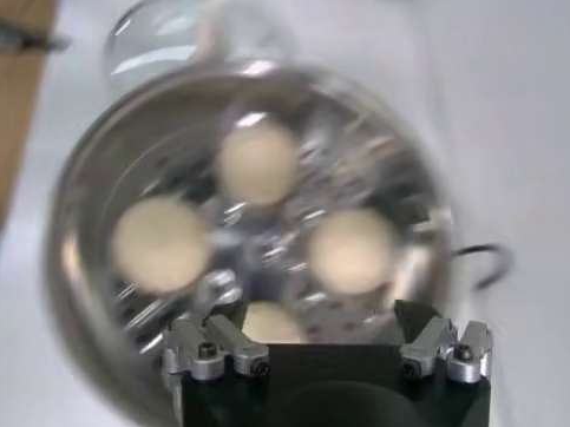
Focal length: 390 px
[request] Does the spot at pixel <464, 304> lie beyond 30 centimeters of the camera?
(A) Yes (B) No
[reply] (A) Yes
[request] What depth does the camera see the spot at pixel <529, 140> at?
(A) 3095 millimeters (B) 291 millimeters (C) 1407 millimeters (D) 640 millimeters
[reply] (D) 640 millimeters
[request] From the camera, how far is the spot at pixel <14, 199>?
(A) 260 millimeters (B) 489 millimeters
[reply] (B) 489 millimeters
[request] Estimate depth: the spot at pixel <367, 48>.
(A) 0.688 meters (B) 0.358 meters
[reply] (A) 0.688 meters
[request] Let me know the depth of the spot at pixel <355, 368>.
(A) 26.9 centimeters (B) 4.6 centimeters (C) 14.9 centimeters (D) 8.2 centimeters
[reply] (C) 14.9 centimeters
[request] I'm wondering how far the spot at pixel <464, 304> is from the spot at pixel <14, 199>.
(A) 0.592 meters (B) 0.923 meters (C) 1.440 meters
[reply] (A) 0.592 meters
